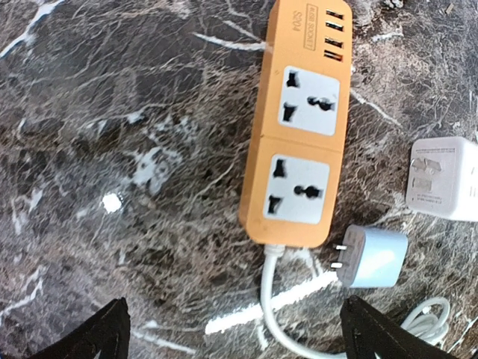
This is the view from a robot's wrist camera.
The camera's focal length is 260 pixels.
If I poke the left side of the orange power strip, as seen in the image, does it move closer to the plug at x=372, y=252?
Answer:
yes
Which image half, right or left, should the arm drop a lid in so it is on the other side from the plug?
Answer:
left
